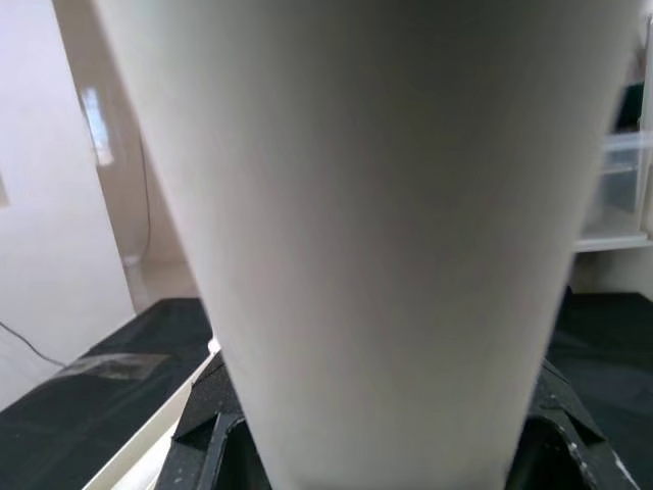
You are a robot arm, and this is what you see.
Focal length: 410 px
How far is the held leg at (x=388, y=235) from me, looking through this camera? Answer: Depth: 4.4 cm.
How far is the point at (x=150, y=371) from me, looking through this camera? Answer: Depth: 56.5 cm.
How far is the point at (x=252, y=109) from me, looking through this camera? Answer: Depth: 4.2 cm.
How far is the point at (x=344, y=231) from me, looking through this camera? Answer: Depth: 4.4 cm.
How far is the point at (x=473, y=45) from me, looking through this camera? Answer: Depth: 3.9 cm.
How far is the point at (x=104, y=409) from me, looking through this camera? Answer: Depth: 48.6 cm.
